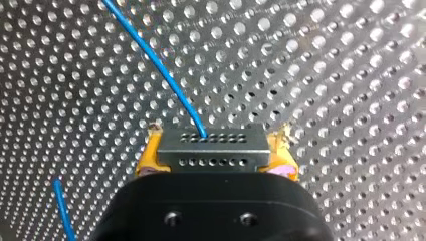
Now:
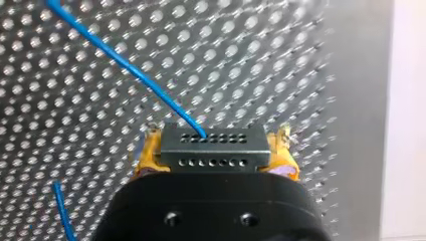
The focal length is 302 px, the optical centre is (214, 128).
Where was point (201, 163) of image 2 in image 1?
moved
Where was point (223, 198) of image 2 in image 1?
on the gripper
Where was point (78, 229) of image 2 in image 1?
hidden
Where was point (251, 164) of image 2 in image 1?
moved
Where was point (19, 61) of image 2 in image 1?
[236, 45]
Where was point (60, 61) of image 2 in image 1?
[290, 47]
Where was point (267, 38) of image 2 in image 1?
out of view
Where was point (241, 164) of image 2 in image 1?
moved
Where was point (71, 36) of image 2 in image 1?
[313, 16]
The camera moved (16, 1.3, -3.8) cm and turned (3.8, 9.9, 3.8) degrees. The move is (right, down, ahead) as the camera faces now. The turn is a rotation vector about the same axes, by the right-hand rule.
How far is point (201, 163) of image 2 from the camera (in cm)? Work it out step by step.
Match in image 1: it moved, so can't triangulate
Depth ≈ 11.4 cm
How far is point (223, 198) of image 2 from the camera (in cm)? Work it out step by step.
Match in image 1: it moves with the camera, so can't triangulate
Depth ≈ 8.0 cm
